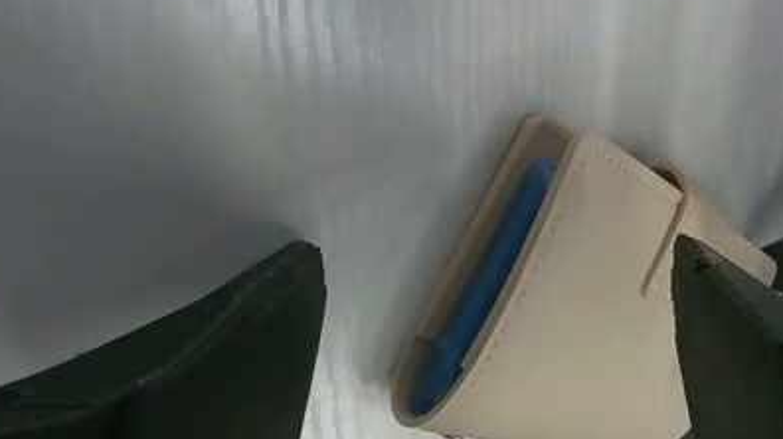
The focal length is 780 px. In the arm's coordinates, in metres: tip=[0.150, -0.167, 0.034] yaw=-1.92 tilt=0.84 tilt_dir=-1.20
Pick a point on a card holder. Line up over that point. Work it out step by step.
Card holder: at (568, 366)
Where the gripper would land: (422, 218)
Error right in the image: about 0.029 m
Error up in the image: about -0.042 m
Image right, in the arm's axes = (cos(yaw), sin(yaw)) = (cos(-1.92), sin(-1.92)) = (-0.342, -0.940)
Image up, in the arm's axes = (-sin(yaw), cos(yaw)) = (0.940, -0.342)
Move = error right * image right + error up * image up = 0.029 * (-0.342, -0.940) + (-0.042) * (0.940, -0.342) = (-0.049, -0.013) m
New position = tip + move = (0.150, -0.167) + (-0.049, -0.013) = (0.101, -0.180) m
Distance to move = sqrt((-0.049)^2 + (-0.013)^2) = 0.051 m
Lined up to begin with (within 0.02 m)? 0.051 >= 0.02, so no
